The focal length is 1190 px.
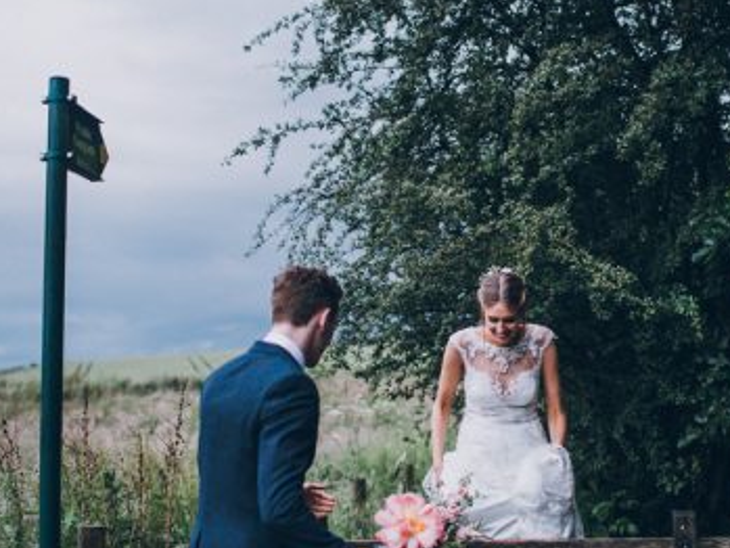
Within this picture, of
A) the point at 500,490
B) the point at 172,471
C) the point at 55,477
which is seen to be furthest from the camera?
the point at 172,471

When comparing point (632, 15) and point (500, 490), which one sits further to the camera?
point (632, 15)

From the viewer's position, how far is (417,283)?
8886 mm

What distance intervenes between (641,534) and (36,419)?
9.72 metres

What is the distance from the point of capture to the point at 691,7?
8867 mm

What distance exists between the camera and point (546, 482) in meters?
6.77

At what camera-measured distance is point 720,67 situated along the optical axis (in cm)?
843

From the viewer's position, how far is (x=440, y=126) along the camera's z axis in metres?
9.68

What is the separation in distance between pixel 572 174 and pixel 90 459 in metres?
4.19

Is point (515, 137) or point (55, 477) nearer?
point (55, 477)

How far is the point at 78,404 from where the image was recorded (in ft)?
67.6

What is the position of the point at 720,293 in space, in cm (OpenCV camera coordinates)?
(264, 15, 867)

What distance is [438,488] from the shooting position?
6.72 meters

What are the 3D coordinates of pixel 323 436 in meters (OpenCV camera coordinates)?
(-0.53, 2.08, 15.35)

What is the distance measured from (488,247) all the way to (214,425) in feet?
17.2

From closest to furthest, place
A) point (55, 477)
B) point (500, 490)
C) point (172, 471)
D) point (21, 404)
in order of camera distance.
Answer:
point (55, 477) → point (500, 490) → point (172, 471) → point (21, 404)

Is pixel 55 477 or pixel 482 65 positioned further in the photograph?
pixel 482 65

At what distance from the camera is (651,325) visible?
28.6 ft

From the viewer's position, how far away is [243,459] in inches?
147

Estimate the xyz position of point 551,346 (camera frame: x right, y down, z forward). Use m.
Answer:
(1.11, 0.43, 7.05)

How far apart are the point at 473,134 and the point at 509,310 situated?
299 centimetres

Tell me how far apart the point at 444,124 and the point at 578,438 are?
9.14ft

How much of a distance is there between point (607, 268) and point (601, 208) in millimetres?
1366
